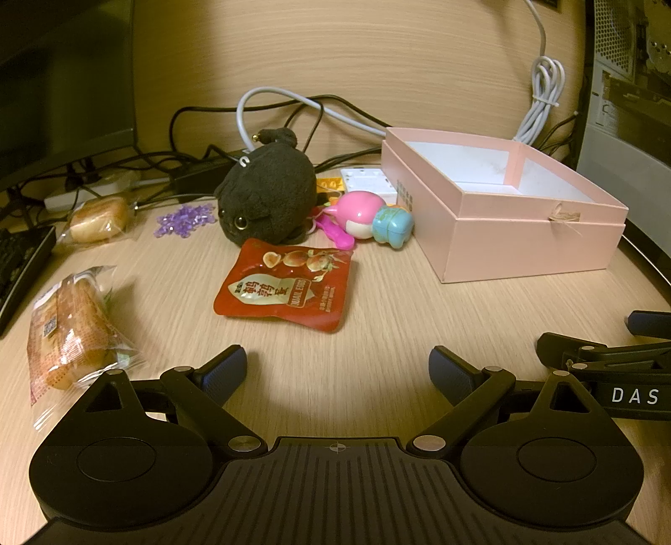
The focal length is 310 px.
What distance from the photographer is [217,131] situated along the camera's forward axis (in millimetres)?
375

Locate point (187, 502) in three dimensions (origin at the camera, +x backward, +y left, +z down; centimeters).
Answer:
(-4.0, 2.6, 4.0)

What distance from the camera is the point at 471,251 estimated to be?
196 millimetres

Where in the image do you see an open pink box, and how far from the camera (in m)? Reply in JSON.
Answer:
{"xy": [524, 241], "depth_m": 0.195}

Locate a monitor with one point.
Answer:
[63,84]

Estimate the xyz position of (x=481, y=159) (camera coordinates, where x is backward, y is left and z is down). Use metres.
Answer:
(-0.351, -0.186, -0.150)

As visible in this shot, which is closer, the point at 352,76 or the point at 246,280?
the point at 246,280

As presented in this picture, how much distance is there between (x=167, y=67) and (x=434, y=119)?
377 millimetres

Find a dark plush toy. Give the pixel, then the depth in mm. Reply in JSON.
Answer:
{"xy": [269, 193], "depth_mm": 217}

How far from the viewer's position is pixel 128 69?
0.659ft

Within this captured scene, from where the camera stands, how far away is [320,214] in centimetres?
25.8

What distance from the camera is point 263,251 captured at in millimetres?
214

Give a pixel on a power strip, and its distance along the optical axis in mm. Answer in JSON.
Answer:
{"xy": [84, 195], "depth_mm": 337}

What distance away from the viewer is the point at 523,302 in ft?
0.64

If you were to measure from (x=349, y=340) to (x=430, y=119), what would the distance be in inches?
13.62

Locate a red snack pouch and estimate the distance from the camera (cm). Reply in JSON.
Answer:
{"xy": [285, 285], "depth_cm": 18.9}

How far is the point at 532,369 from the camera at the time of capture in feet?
0.49

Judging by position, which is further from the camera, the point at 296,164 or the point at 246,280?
the point at 296,164

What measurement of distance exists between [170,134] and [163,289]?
282mm

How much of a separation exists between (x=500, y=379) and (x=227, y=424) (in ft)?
0.27

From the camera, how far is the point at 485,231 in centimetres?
18.7

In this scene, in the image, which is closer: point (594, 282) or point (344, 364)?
point (344, 364)
